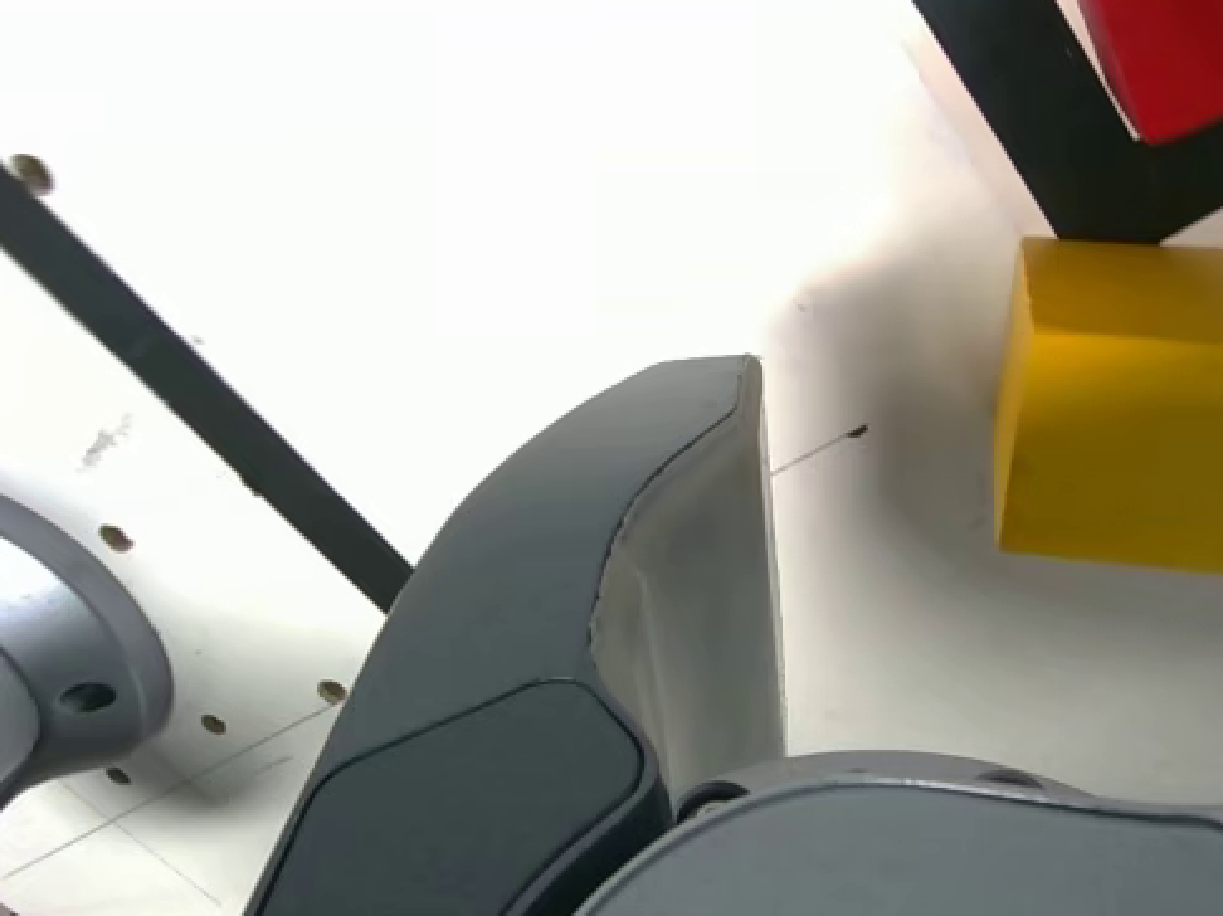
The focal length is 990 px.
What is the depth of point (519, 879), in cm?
6.2
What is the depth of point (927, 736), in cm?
24.2
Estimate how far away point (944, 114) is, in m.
0.165
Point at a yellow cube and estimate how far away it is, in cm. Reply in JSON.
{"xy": [1163, 368], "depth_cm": 13.8}
